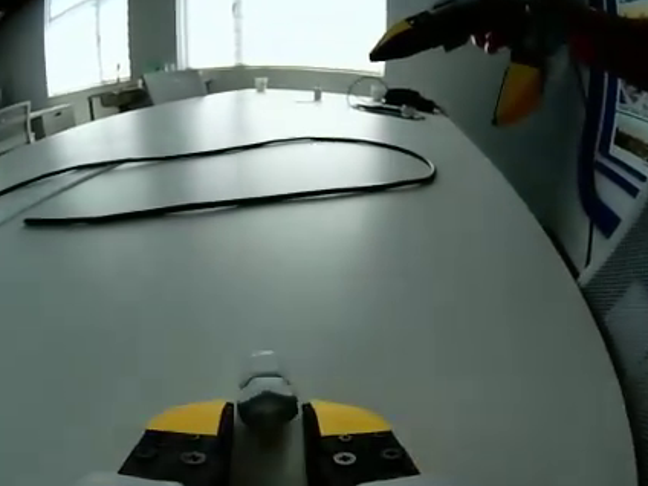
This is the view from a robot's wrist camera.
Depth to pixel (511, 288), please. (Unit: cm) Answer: Around 21.8 centimeters
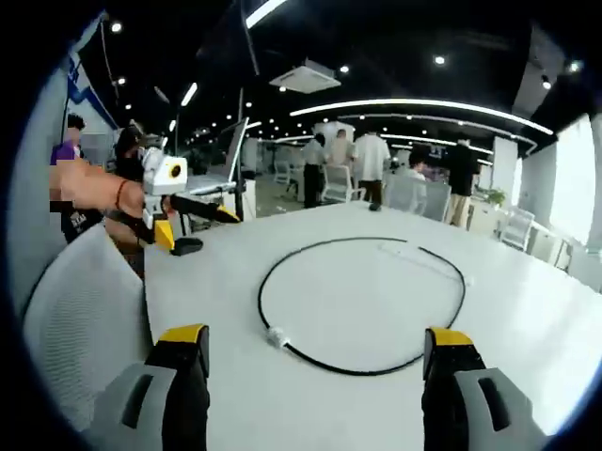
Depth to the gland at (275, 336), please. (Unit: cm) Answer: Around 23.4 centimeters
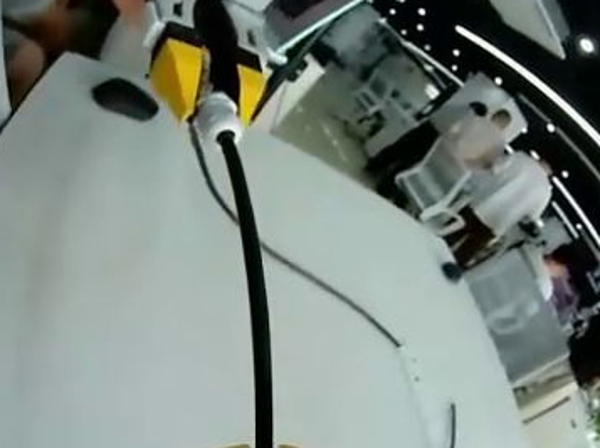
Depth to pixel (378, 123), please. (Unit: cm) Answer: Around 444.5 centimeters
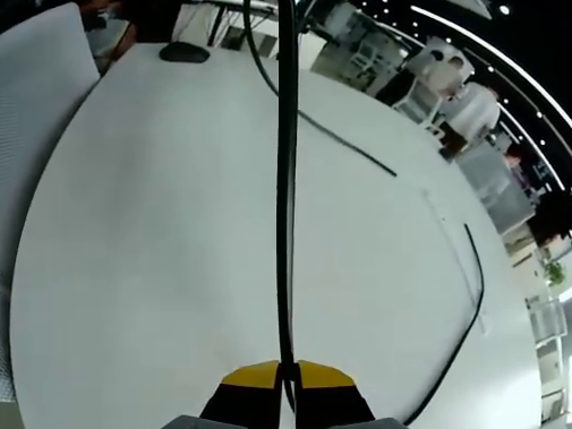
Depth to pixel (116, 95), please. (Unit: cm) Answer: Around 23.7 centimeters
